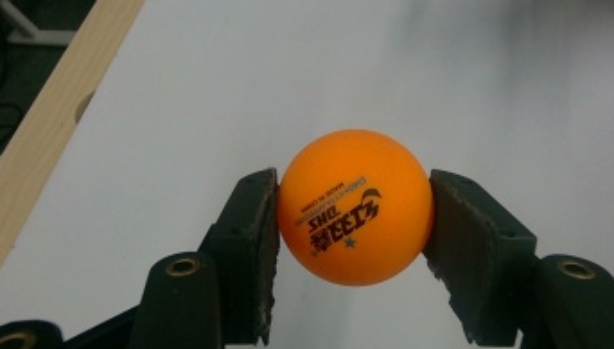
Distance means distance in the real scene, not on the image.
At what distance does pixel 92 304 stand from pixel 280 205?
262 millimetres

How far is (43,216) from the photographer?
32.9cm

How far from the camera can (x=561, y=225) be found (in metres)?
0.24

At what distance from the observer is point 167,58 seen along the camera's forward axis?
38.2cm

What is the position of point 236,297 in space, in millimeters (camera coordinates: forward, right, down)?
(71, -13, 22)

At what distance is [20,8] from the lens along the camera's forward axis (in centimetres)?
174.6

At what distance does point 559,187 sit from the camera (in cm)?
25.1

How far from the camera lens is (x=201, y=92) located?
0.35 metres

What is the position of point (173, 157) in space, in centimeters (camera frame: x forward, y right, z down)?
(32.9, -11.1, -1.4)

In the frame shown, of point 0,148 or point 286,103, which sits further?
point 0,148

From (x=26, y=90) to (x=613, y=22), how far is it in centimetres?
177.2

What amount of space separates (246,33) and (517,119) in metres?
0.25

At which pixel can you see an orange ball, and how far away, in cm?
[356,207], 7.7 cm

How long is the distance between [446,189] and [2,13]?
192.2cm

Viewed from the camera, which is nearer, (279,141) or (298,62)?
(279,141)

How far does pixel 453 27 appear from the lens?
327 mm

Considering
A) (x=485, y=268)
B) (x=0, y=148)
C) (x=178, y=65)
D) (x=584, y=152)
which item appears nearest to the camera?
(x=485, y=268)

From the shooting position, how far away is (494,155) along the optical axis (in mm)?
270
